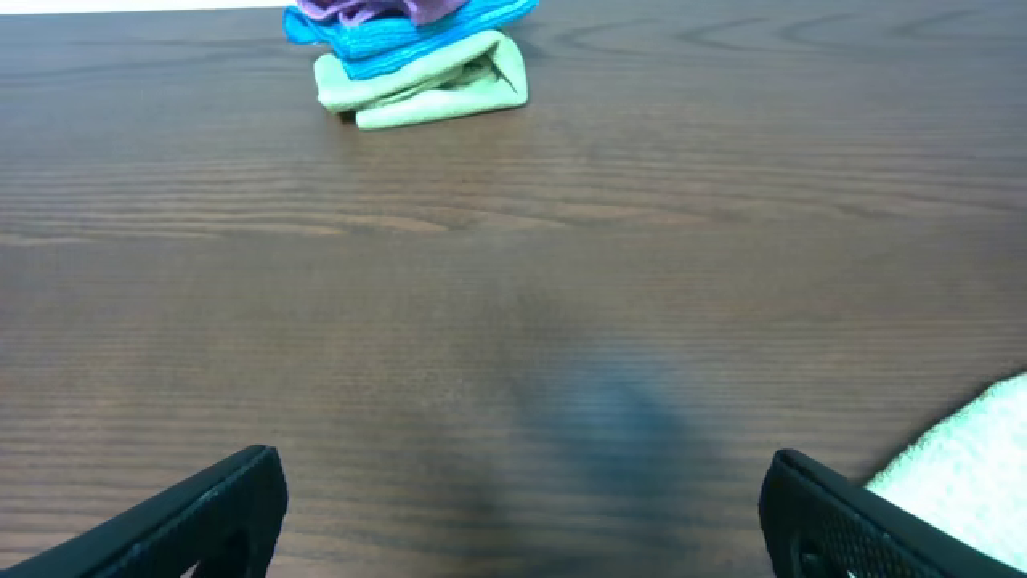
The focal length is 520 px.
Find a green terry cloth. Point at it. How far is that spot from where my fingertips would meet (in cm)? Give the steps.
Where the fingertips would meet: at (511, 474), depth ≈ 9.5 cm
Green terry cloth: at (466, 81), depth ≈ 39.0 cm
Ahead = object depth - fingertip depth = 39.0 - 9.5 = 29.5 cm
Right of the fingertips ≈ -3.7 cm
Down from the fingertips ≈ -19.0 cm
Total distance = sqrt(ahead^2 + right^2 + down^2) = sqrt(29.5^2 + (-3.7)^2 + (-19.0)^2) = 35.3 cm
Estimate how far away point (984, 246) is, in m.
0.296
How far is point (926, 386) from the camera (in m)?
0.239
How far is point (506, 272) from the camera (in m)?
0.292
